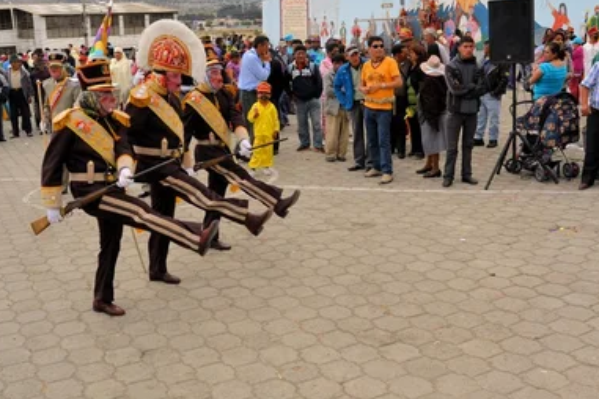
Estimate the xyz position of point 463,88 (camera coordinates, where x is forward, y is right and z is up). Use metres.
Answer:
(8.40, 1.99, 1.35)

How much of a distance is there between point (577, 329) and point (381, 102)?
4906 mm

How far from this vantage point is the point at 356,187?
9.26 meters

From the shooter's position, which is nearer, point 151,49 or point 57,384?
point 57,384

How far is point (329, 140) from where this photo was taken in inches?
441

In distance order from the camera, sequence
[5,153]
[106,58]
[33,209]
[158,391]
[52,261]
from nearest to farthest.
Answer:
1. [158,391]
2. [106,58]
3. [52,261]
4. [33,209]
5. [5,153]

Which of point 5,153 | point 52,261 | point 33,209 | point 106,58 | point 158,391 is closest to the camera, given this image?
point 158,391

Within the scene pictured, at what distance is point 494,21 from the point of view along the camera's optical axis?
8660 mm

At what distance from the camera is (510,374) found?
4.22m

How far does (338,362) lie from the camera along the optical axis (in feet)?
14.6

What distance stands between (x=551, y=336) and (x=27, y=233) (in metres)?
5.81

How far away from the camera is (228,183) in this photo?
6.39m

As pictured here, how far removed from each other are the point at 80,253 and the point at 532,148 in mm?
5893

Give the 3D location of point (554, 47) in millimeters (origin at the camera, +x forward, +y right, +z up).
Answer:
(8824, 3235, 1928)

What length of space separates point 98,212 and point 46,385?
1382 mm

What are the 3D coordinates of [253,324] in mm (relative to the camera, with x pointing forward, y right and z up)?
(5081, -344, -941)

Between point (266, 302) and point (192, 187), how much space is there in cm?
114

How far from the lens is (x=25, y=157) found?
43.8 feet

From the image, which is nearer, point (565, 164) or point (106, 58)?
point (106, 58)

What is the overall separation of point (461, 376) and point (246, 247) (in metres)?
3.18

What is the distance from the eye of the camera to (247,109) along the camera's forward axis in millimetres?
11893

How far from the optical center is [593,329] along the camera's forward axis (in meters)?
4.77

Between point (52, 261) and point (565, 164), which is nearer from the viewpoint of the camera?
point (52, 261)
